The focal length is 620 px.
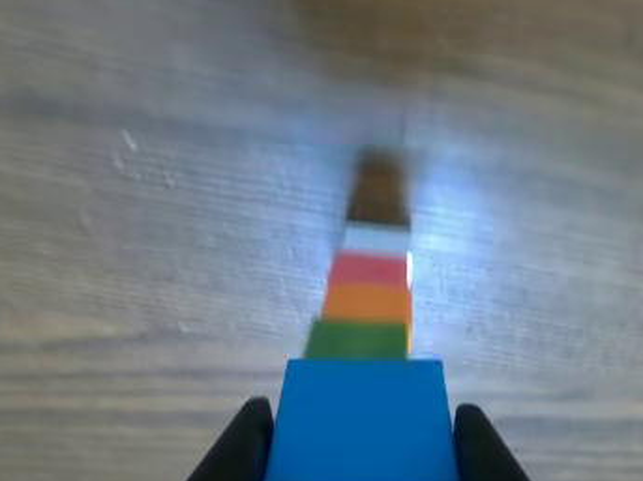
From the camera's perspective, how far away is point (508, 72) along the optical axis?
214 millimetres

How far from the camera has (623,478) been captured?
268mm

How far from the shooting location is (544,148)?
0.222m

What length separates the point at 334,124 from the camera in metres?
0.229

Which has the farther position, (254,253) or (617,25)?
(254,253)

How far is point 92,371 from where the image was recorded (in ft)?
0.919

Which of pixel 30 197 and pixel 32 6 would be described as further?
pixel 30 197

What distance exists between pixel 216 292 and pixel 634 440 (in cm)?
19.4

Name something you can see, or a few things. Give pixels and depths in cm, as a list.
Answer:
- blue cube (358,455): 7.9 cm

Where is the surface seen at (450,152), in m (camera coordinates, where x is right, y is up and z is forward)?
(0.049, 0.033, 0.227)

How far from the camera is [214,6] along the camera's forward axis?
0.722 ft

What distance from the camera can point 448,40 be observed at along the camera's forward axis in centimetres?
21.3

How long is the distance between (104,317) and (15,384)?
0.058 m

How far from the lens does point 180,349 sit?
0.888ft

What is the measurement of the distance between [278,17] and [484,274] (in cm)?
12.4

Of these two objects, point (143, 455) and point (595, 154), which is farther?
point (143, 455)

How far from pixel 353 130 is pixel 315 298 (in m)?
0.072

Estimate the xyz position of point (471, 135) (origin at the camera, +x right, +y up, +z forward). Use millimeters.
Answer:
(56, 39, 224)
